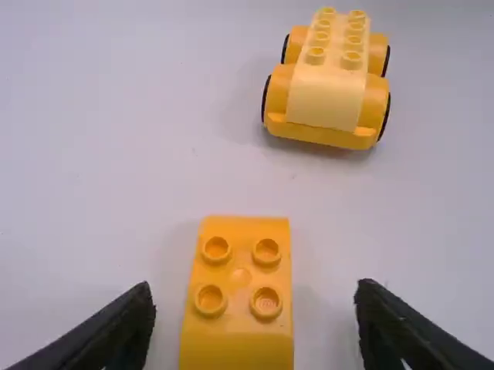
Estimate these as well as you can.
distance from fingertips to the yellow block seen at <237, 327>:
1.3 centimeters
